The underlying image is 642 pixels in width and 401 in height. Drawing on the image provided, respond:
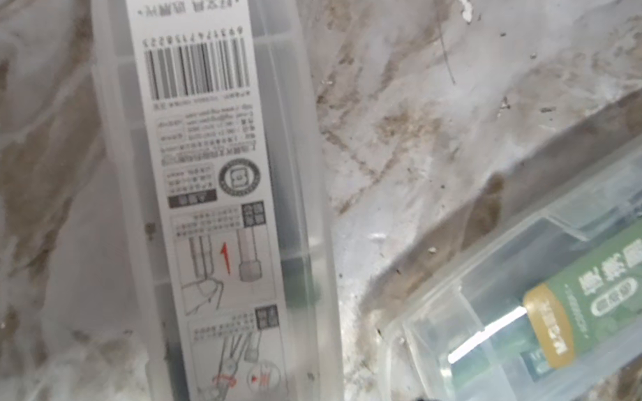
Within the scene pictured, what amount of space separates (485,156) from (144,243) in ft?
0.299

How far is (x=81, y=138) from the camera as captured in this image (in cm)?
10.3

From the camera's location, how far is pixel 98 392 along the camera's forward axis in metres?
0.116

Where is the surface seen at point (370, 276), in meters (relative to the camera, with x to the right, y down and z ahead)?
(0.012, 0.019, 0.131)

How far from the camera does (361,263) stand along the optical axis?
13.0 centimetres

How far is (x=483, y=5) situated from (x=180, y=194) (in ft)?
0.291

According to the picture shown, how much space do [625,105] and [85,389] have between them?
0.161 m

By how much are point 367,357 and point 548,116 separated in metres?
0.078

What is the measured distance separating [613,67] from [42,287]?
0.159 meters

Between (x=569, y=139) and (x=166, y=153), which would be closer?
(x=166, y=153)

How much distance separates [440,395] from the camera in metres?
0.134

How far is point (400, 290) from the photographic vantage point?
13.5 cm

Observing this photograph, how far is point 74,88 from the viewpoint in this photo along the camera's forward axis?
0.100 meters

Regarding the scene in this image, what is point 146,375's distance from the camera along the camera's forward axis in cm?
11.8

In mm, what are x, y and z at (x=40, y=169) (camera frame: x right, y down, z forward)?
(-66, -7, 102)

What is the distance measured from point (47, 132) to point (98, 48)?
22mm

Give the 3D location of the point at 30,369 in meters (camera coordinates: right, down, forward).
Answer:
(-0.072, 0.039, 0.110)

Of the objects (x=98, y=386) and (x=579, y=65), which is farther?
(x=579, y=65)

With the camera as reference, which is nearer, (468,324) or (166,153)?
(166,153)

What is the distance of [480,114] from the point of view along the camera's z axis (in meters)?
0.131

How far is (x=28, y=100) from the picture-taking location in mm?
98
